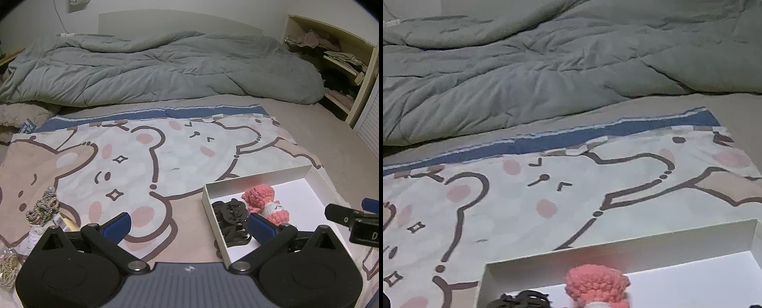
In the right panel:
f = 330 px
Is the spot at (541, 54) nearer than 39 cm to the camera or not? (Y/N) N
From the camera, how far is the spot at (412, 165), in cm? 66.7 cm
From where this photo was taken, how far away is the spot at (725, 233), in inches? 13.2 in
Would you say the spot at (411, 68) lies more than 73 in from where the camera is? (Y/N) N
